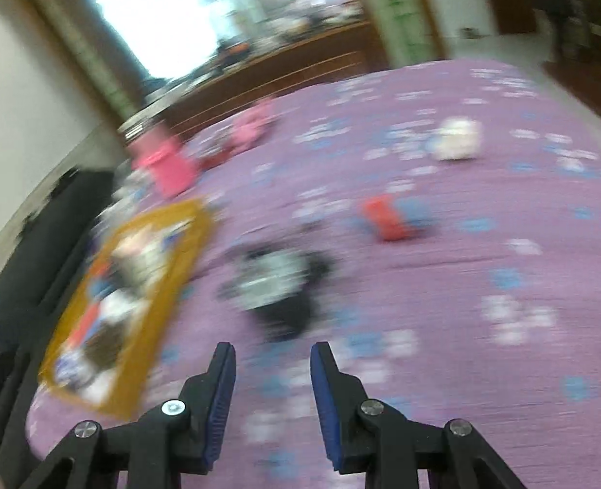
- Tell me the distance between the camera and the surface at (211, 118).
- 1.252 m
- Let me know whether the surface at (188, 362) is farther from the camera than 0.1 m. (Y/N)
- Y
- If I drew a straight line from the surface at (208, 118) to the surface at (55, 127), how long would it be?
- 0.937 m
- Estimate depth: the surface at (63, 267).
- 0.977 m
